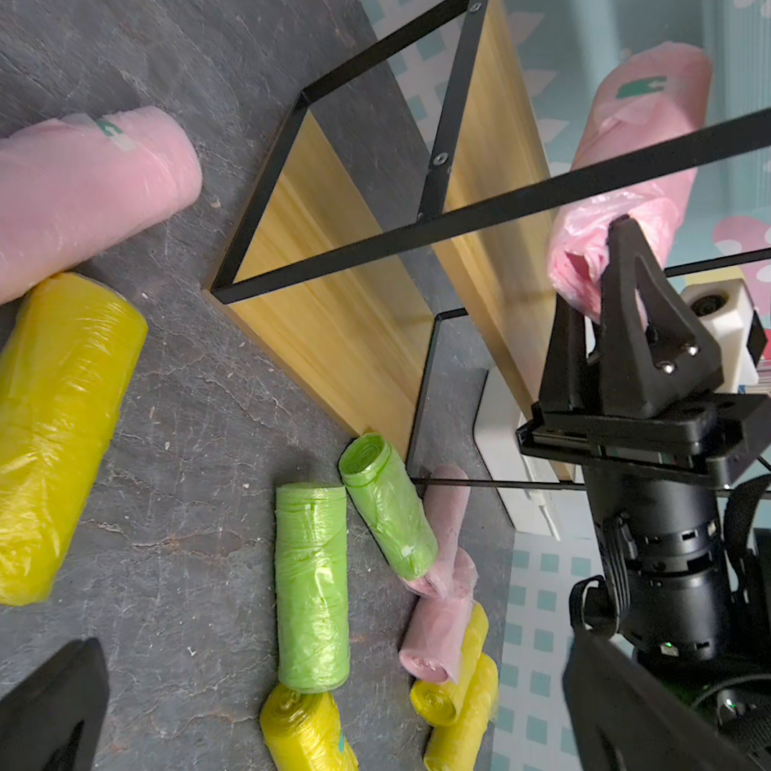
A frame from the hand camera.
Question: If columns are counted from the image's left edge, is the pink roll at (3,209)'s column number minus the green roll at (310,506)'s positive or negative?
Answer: negative

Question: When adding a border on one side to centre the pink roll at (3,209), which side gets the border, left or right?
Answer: left

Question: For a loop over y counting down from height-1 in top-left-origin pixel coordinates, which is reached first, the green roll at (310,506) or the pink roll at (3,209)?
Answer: the green roll

